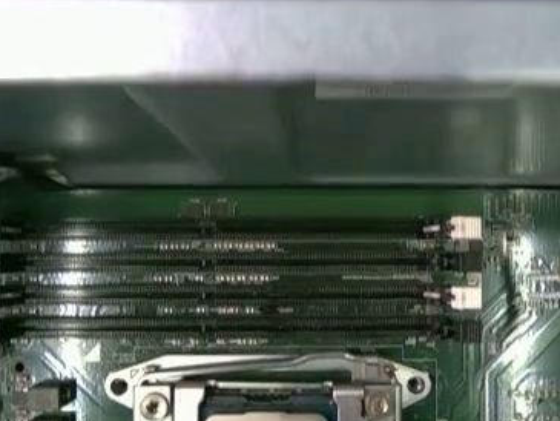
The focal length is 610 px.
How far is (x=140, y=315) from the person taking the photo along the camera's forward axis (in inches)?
7.62

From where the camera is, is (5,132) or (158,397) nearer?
(5,132)

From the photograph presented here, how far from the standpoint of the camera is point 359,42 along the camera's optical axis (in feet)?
0.154

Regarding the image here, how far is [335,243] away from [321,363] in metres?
0.038

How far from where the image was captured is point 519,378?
0.189 m

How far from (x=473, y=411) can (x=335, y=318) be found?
0.176 feet

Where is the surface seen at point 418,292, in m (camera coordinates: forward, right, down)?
(0.189, 0.044, 0.026)

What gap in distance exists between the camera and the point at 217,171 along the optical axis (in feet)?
0.576

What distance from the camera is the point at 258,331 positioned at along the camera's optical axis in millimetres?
192

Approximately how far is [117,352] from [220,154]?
0.082m

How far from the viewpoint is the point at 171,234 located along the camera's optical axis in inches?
7.68

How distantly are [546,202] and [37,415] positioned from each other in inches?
6.94

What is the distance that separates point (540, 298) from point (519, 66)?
0.164 meters

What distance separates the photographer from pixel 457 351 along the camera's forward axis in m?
0.191

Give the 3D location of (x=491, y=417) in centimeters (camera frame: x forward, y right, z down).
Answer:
(18.9, 6.8, 6.6)

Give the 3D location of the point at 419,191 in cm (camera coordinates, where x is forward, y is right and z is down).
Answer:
(18.8, 4.3, -0.6)

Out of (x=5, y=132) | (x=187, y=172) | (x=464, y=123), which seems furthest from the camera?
(x=187, y=172)

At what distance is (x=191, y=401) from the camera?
18.6 cm

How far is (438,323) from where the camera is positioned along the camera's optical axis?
0.602 ft

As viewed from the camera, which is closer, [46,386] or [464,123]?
[464,123]

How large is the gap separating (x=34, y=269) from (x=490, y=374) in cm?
14.8

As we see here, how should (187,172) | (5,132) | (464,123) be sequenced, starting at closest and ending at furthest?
(464,123) → (5,132) → (187,172)

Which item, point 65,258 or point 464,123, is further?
point 65,258
